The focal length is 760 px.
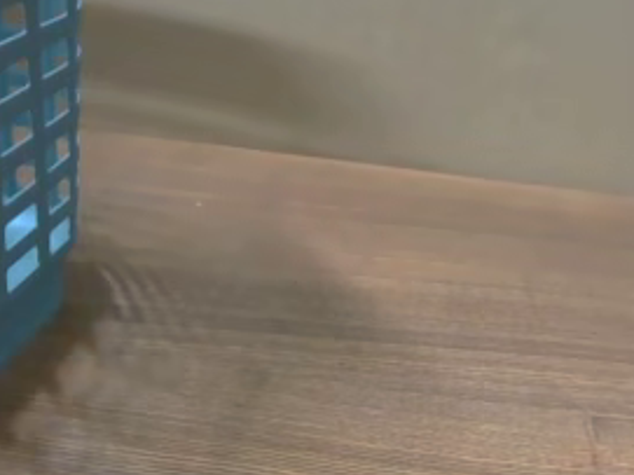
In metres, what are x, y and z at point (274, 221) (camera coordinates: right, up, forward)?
(-0.027, 0.011, 0.533)

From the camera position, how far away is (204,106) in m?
0.649

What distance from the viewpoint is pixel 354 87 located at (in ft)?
2.010

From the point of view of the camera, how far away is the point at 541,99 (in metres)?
0.585

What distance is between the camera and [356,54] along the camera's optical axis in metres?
0.599

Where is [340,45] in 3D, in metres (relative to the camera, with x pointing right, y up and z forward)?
(0.020, 0.150, 0.599)

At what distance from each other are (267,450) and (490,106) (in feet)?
1.184

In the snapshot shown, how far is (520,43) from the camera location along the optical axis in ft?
1.862

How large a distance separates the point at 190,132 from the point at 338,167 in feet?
0.447

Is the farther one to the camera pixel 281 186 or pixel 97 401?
pixel 281 186

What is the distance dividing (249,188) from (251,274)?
4.81 inches

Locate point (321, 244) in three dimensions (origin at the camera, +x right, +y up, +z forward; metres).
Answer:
(0.005, -0.005, 0.506)

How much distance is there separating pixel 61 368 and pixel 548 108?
40.2cm

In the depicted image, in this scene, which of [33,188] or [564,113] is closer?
[33,188]

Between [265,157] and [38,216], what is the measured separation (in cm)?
27.5

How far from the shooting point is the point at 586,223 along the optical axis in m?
0.550

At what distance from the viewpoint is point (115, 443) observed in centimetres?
34.2

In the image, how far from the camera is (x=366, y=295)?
0.454 meters

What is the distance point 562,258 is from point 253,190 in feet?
0.752

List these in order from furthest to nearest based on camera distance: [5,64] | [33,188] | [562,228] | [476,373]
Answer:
[562,228] → [476,373] → [33,188] → [5,64]

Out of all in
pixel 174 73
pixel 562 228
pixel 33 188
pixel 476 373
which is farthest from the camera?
pixel 174 73

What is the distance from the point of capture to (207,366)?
392 mm

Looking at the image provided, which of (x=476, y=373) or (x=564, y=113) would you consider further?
(x=564, y=113)
